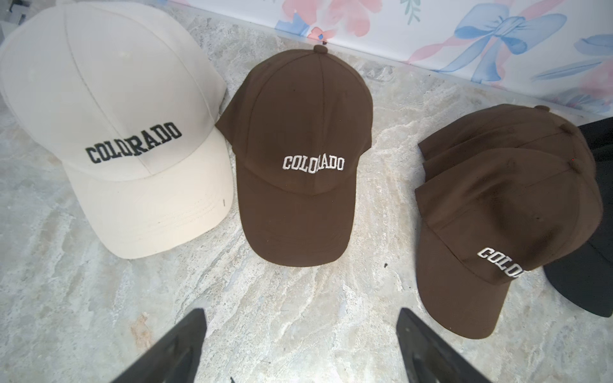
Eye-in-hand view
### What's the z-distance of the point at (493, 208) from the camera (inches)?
9.7 inches or so.

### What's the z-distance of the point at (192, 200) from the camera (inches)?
9.4 inches or so.

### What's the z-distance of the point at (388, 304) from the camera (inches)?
11.6 inches or so.

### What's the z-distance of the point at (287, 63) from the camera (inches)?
8.7 inches or so.

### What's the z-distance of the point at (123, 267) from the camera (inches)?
9.5 inches or so.

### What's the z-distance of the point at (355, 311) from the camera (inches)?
11.1 inches or so.

